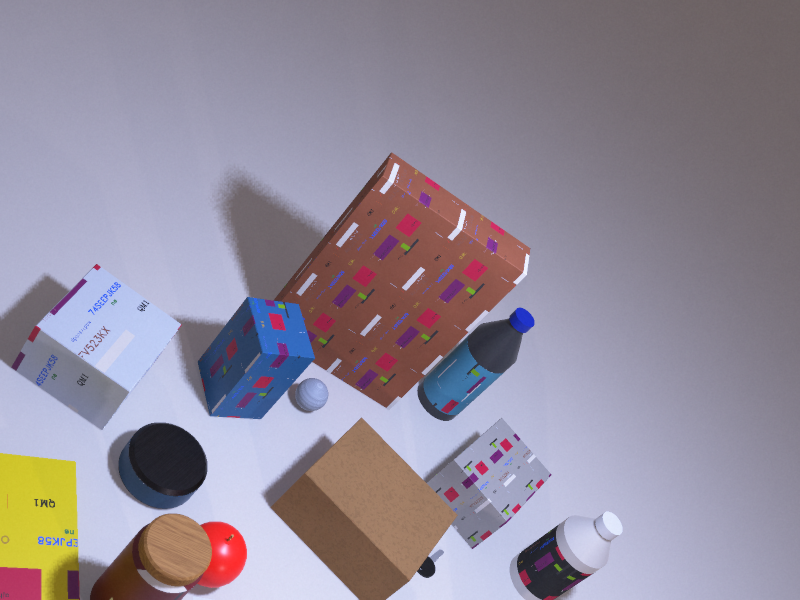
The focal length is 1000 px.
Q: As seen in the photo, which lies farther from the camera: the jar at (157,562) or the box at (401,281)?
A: The more distant is the box.
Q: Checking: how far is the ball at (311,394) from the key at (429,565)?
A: My estimate is 9.5 inches.
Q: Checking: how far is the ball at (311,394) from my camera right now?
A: Approximately 46.5 inches.
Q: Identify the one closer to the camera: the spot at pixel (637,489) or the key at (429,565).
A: Closer: the key at (429,565)
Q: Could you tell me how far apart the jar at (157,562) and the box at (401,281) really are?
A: approx 18.0 inches
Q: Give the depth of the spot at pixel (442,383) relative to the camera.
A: I'd estimate 51.4 inches.
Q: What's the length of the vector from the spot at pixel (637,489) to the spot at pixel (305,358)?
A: ~25.8 inches
